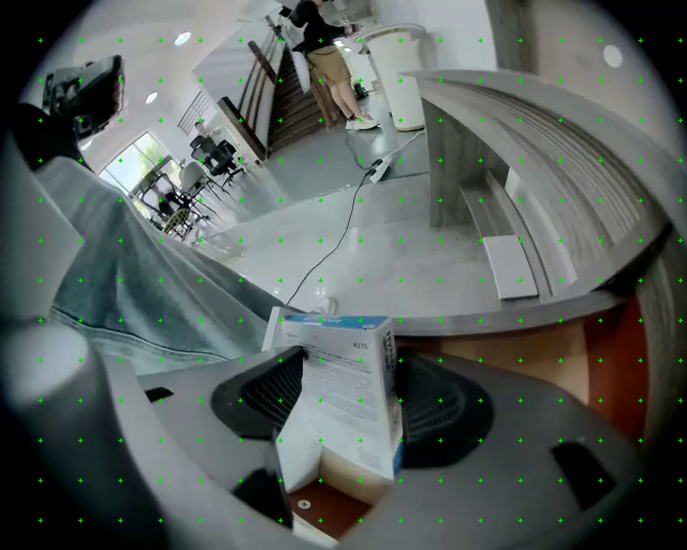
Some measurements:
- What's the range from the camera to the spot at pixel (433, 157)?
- 19.8 inches.
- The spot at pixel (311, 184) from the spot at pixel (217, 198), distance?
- 101.8 inches.
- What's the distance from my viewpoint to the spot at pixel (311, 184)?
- 40.3 inches.
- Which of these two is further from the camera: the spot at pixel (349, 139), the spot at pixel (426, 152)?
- The spot at pixel (349, 139).
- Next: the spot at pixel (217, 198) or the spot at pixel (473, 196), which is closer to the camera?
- The spot at pixel (473, 196).
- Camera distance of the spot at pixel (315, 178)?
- 41.5 inches.
